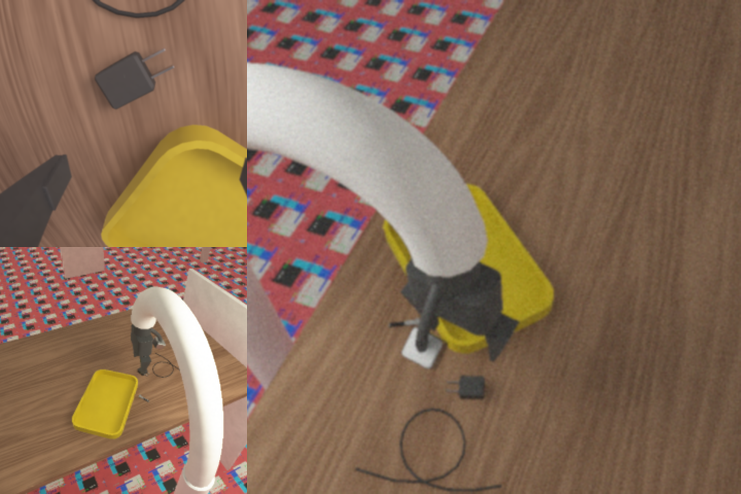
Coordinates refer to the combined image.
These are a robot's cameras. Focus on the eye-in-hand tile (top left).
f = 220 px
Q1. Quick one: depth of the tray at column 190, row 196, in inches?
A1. 7.5 inches from the camera.

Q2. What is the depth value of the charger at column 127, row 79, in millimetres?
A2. 139 millimetres.

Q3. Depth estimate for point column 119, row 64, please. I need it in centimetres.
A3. Maybe 13.6 centimetres.

